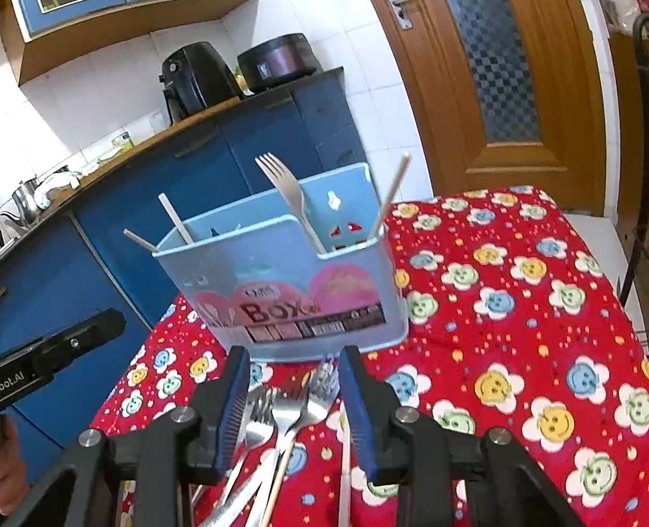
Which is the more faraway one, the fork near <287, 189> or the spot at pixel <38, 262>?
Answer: the spot at pixel <38, 262>
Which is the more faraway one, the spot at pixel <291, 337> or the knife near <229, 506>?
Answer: the spot at pixel <291, 337>
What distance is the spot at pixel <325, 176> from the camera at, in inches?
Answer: 9.8in
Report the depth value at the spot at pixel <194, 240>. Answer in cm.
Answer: 30.5cm
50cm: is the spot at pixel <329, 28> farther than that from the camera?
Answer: yes
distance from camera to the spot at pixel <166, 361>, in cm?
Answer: 35.3cm
